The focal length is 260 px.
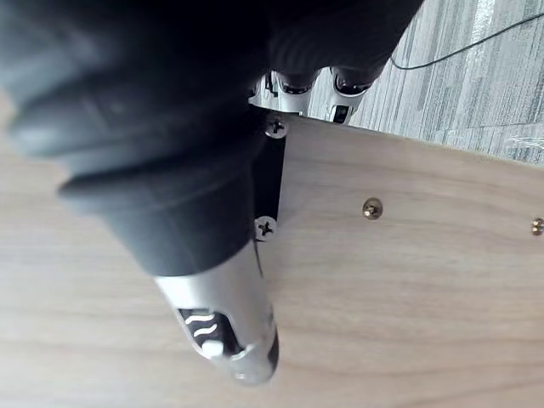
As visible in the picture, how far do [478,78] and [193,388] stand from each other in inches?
40.63

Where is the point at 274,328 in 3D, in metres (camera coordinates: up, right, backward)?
(-0.035, 0.003, -0.079)

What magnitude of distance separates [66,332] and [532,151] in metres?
0.938

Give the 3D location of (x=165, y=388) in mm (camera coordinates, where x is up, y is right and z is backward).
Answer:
(-65, -37, -97)

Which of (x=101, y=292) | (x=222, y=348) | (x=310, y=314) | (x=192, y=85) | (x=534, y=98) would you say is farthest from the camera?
(x=534, y=98)

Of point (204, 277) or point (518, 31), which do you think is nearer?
point (204, 277)

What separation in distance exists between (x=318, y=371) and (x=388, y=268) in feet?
0.181

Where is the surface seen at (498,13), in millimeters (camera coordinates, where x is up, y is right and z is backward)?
(556, 649, -688)

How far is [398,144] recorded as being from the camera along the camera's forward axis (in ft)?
0.350

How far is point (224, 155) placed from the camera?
0.156ft

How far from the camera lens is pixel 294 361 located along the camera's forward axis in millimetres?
110

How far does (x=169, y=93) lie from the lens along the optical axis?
0.042 m

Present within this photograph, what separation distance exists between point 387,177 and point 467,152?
0.039 meters

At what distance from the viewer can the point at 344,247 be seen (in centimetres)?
10.8

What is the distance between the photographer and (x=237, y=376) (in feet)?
0.265

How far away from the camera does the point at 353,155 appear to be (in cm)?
10.3

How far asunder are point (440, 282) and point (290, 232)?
8.0 cm

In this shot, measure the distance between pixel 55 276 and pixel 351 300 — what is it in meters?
0.111

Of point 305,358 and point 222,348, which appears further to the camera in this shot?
point 305,358

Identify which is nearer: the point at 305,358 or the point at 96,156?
the point at 96,156

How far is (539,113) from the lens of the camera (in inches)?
24.13

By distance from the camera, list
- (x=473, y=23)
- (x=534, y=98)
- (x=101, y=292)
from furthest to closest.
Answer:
(x=473, y=23)
(x=534, y=98)
(x=101, y=292)

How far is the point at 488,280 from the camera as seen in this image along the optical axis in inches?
5.01
